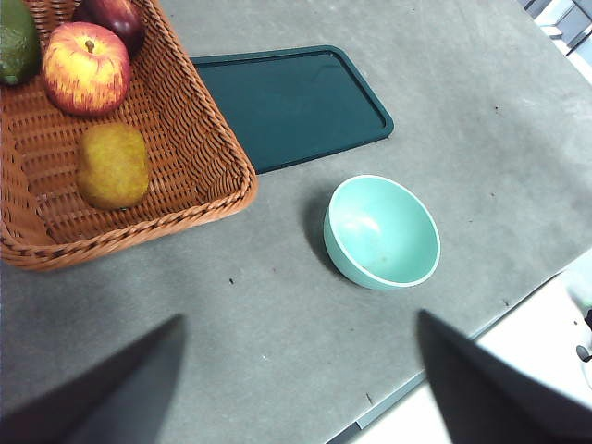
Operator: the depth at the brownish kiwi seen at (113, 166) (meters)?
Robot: 0.322 m
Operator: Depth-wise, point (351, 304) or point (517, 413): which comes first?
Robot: Point (517, 413)
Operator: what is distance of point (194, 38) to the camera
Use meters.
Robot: 0.508 m
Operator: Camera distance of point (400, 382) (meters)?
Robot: 0.387 m
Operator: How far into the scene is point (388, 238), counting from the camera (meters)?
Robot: 0.452 m
